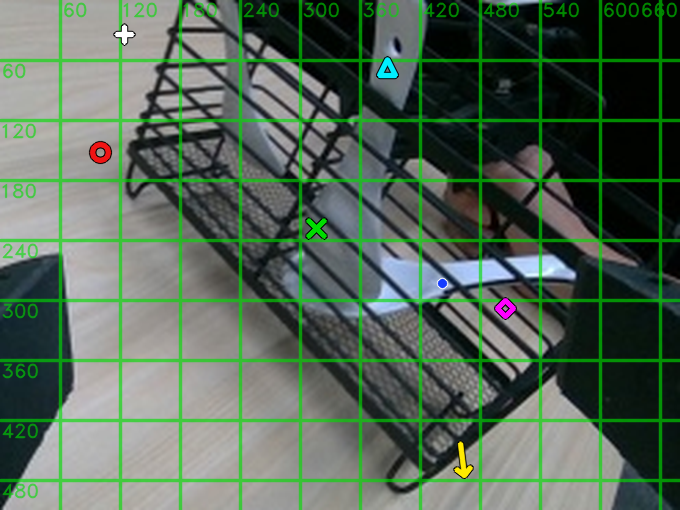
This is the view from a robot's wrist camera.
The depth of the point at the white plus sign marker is 439 millimeters.
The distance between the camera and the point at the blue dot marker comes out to 250 millimeters.
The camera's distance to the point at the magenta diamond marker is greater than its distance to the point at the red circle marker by 69 millimeters.
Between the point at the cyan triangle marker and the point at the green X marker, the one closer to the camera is the point at the cyan triangle marker.
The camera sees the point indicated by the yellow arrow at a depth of 269 millimeters.
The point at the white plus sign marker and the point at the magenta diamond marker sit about 341 millimeters from each other.
